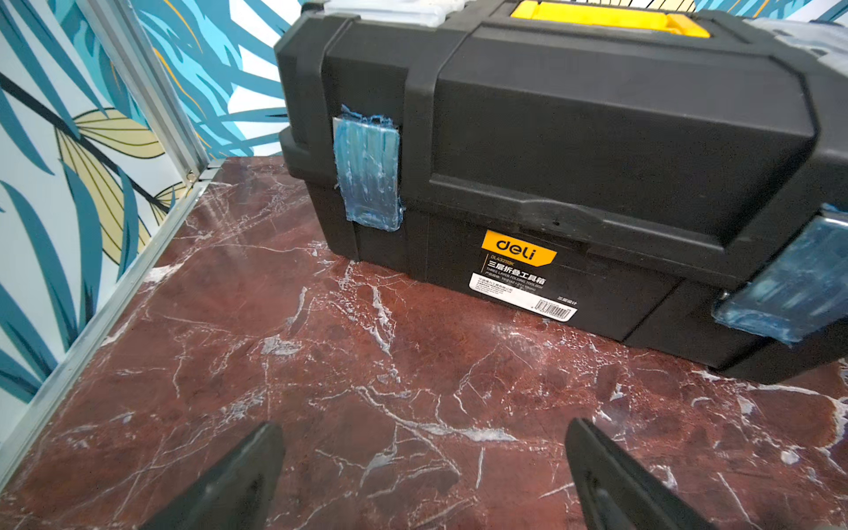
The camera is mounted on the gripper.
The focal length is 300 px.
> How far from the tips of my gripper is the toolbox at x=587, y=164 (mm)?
I'd put it at 148mm.
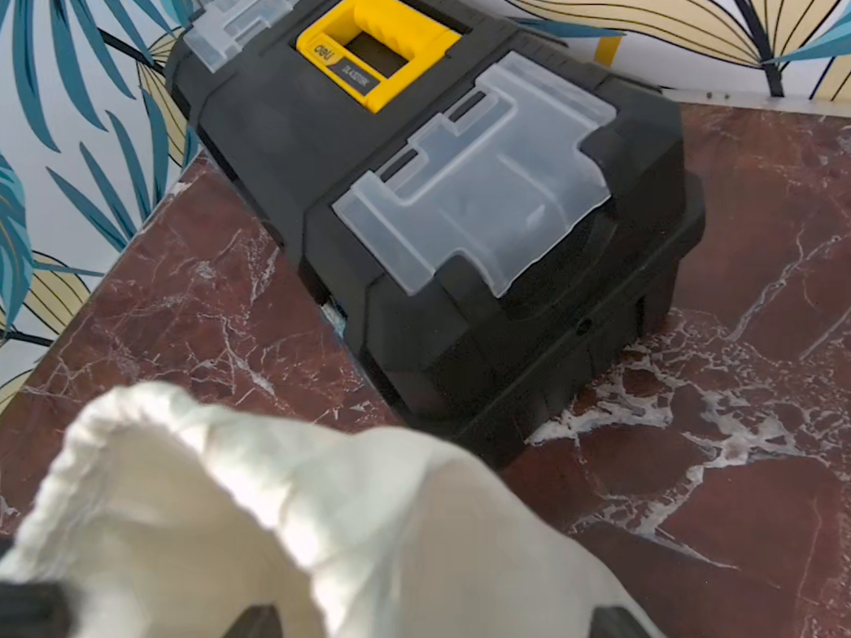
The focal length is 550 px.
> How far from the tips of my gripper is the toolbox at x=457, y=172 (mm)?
I'd put it at 216mm.
